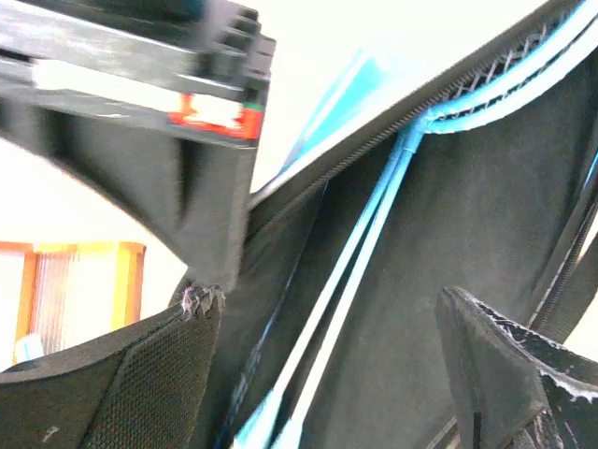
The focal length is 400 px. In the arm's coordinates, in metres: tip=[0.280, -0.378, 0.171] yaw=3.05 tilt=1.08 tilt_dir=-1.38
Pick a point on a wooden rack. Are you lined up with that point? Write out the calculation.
Wooden rack: pixel (78, 291)
Spot straight below the gripper: (445, 299)
Gap right in the picture ≈ -0.414 m
Gap up in the picture ≈ 0.008 m
Picture right, in the arm's axes = (cos(yaw), sin(yaw)) = (cos(3.05), sin(3.05)) = (-0.996, 0.091)
Picture up, in the arm's axes = (-sin(yaw), cos(yaw)) = (-0.091, -0.996)
Move = gap right × picture right + gap up × picture up = -0.414 × (-0.996, 0.091) + 0.008 × (-0.091, -0.996) = (0.412, -0.046) m
Target = tip + move = (0.280, -0.378) + (0.412, -0.046) = (0.692, -0.424) m
Length of the move = √(0.412² + (-0.046)²) = 0.415 m
Lined up (within 0.02 m)? 0.415 ≥ 0.02, so no
